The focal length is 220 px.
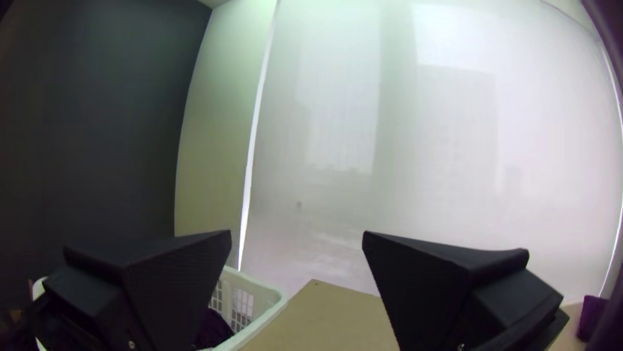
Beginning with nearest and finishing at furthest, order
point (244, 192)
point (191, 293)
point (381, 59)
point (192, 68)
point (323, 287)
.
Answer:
point (191, 293) < point (323, 287) < point (381, 59) < point (244, 192) < point (192, 68)

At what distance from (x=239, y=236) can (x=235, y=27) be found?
1.016 meters

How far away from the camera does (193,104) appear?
104.9 cm

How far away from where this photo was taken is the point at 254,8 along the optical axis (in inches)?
34.69

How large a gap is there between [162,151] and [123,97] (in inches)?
13.73

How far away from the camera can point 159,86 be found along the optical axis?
2.945 ft

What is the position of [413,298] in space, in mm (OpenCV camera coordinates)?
(42, 42, 63)

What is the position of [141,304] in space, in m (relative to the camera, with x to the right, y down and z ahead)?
(-0.042, 0.034, 0.043)

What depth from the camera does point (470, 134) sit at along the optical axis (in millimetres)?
506

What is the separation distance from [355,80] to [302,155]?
31.4 cm

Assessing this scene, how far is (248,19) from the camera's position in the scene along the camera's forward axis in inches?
35.17

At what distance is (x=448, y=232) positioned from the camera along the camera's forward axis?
0.537m

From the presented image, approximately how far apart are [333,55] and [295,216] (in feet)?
1.940

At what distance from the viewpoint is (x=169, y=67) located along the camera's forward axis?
920mm

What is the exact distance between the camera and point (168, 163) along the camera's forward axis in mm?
1020

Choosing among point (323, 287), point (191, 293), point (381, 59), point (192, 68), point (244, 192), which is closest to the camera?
point (191, 293)

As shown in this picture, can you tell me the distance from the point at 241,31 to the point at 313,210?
0.911m

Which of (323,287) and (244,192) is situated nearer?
(323,287)

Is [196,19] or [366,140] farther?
[196,19]

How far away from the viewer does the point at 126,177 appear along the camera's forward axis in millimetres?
815

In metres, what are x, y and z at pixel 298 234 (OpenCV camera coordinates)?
(0.009, 0.193, 0.766)

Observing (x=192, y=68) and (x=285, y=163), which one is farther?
(x=192, y=68)

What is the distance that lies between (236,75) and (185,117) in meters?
0.396
